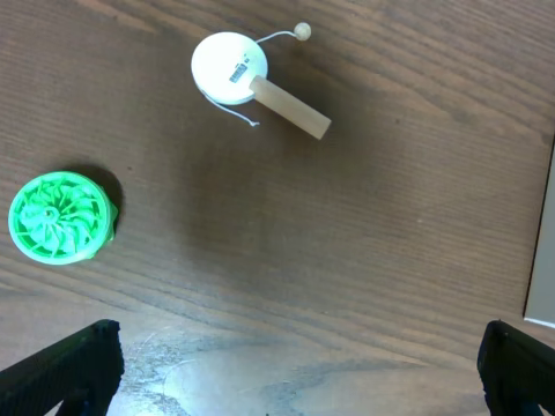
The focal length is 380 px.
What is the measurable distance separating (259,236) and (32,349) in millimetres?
147

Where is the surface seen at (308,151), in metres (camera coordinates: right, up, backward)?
(0.021, 0.039, -0.259)

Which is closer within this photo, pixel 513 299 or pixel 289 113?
pixel 289 113

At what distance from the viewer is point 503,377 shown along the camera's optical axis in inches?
3.08

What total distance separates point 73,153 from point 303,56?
0.544ft

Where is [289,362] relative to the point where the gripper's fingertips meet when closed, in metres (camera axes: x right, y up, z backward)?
(0.004, -0.065, -0.146)

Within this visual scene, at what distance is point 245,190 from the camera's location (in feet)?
0.821

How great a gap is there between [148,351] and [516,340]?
8.22 inches

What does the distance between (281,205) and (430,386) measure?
162 millimetres

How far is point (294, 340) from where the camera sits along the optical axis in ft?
0.798

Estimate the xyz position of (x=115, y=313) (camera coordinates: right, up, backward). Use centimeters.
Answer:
(-9.8, -6.4, -23.1)

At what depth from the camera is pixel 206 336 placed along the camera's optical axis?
23.6 centimetres

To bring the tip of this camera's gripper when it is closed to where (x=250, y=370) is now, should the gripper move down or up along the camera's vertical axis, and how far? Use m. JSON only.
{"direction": "down", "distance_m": 0.069}

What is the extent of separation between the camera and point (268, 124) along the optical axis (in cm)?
25.8

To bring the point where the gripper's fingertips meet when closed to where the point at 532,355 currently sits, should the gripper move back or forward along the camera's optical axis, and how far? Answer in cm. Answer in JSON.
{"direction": "back", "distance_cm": 2.4}

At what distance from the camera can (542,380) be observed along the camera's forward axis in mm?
65

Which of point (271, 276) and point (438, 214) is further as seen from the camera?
point (438, 214)

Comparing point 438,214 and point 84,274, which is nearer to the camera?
point 84,274

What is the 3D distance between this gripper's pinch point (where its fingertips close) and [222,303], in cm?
15.2

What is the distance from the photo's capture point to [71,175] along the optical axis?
21.4 centimetres

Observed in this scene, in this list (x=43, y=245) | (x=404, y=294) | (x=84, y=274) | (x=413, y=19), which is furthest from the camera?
(x=413, y=19)

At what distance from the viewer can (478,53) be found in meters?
0.288

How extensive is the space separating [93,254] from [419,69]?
0.259 meters

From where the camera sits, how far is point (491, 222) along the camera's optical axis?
27.3 cm

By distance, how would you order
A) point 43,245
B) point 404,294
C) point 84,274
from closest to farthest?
1. point 43,245
2. point 84,274
3. point 404,294

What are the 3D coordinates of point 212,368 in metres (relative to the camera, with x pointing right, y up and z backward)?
(-0.040, -0.099, -0.234)

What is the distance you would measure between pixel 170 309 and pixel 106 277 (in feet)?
0.140
